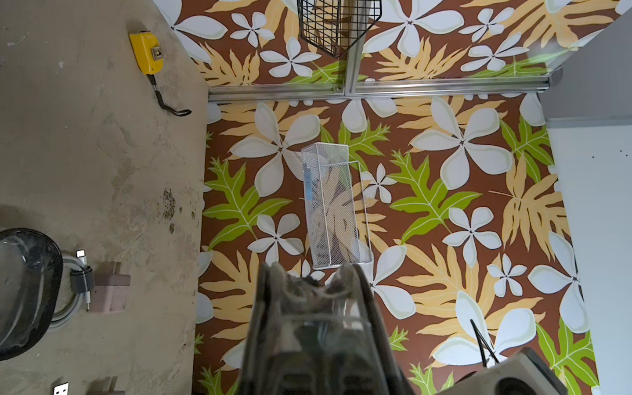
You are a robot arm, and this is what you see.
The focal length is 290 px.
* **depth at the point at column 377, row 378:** 6.1 cm.
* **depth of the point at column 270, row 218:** 79.1 cm.
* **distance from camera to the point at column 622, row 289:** 73.0 cm.
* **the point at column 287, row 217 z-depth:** 78.8 cm.
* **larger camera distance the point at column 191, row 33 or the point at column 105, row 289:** The point at column 191, row 33.
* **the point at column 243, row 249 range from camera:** 77.7 cm.
